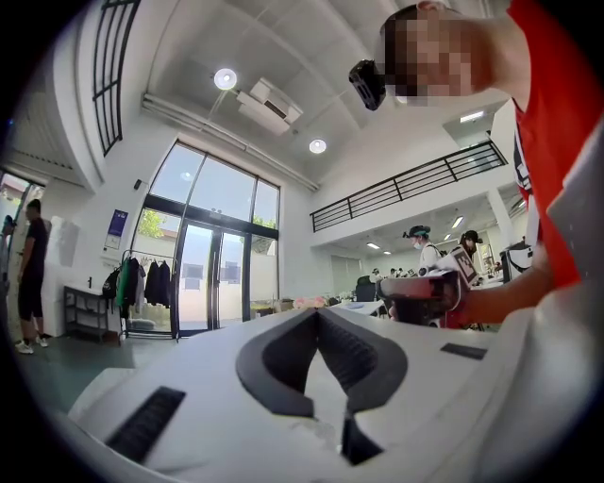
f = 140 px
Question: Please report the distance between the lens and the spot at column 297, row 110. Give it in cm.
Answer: 307.6 cm

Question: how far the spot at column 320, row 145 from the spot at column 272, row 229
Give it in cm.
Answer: 311.4 cm

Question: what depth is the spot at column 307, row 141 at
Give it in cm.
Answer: 467.7 cm

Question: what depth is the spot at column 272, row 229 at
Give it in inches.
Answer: 174.7 in

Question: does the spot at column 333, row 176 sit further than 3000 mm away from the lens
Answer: yes

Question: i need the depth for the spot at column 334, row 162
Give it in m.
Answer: 5.243 m

